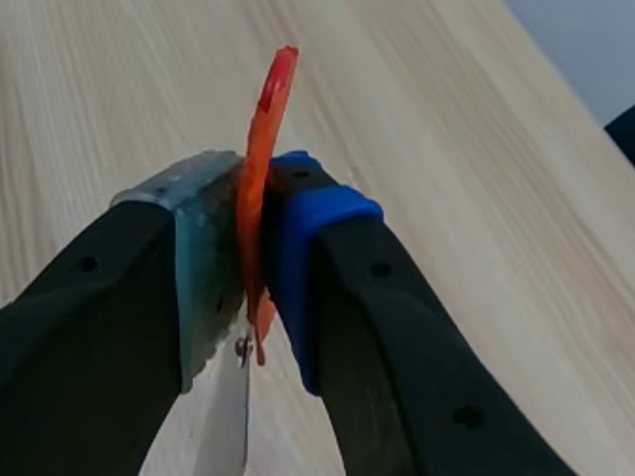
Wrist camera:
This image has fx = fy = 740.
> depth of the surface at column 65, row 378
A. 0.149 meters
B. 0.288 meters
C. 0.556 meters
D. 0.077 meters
D. 0.077 meters
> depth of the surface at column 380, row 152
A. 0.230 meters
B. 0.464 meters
B. 0.464 meters
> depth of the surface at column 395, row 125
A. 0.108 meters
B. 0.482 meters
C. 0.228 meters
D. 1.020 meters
B. 0.482 meters
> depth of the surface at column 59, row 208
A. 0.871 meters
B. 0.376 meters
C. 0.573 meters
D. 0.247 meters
B. 0.376 meters
